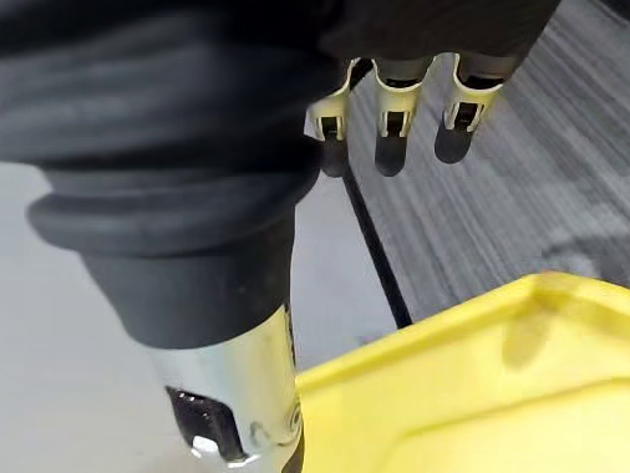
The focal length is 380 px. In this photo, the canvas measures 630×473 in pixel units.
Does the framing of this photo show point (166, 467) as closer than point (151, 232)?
No

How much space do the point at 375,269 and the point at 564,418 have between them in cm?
62.6

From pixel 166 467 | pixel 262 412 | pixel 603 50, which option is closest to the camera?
pixel 262 412

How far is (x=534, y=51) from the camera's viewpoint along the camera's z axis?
2.221 ft

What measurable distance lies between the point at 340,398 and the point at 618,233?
0.503m

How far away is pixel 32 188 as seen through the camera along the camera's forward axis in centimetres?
36.9

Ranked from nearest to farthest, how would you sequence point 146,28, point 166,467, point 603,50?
1. point 146,28
2. point 166,467
3. point 603,50

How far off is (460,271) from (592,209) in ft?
0.712

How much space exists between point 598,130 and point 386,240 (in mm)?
403

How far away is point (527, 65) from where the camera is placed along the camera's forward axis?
0.680 metres

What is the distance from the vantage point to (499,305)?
191 mm

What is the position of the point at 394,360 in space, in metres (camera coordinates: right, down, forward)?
(0.047, 0.074, 0.220)

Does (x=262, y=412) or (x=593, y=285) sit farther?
(x=593, y=285)

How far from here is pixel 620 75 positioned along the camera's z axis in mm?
564

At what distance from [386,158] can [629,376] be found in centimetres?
13.7

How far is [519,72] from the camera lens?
68.6 cm

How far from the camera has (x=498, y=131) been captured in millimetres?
682

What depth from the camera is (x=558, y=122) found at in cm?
61.1

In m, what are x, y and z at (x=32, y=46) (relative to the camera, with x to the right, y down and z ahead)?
(-0.030, -0.020, 0.042)

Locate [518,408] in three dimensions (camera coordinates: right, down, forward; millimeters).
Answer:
(92, 78, 163)

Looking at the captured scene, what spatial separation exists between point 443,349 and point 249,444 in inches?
6.39

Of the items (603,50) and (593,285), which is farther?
(603,50)

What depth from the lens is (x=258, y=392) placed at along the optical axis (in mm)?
60
